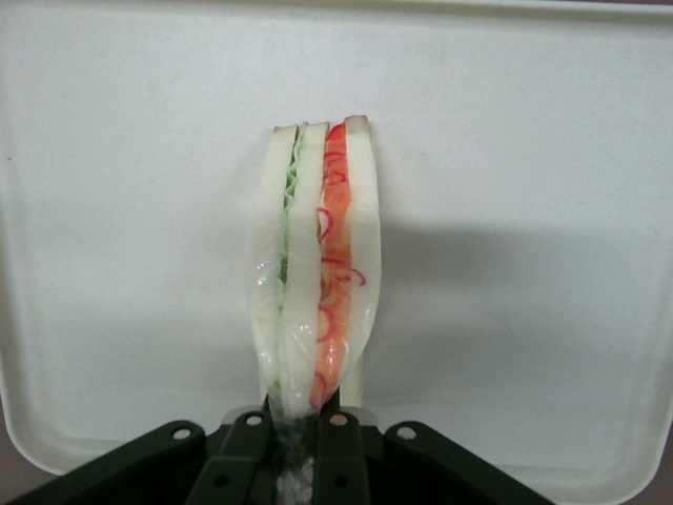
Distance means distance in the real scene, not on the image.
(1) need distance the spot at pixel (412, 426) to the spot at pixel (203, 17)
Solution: A string stretched from the spot at pixel (412, 426) to the spot at pixel (203, 17) would measure 19.6 cm.
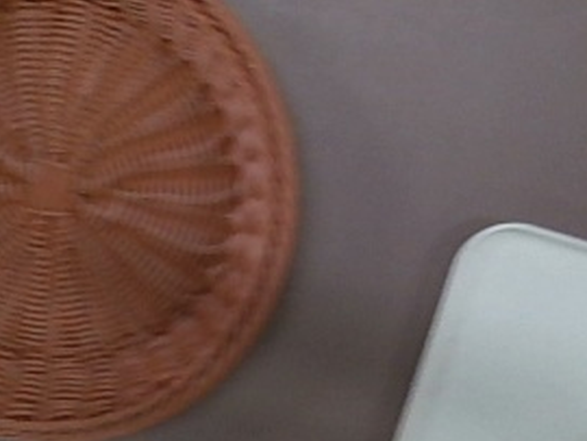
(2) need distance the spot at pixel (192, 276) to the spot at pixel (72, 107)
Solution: A string stretched from the spot at pixel (192, 276) to the spot at pixel (72, 107) would measure 12.2 cm.
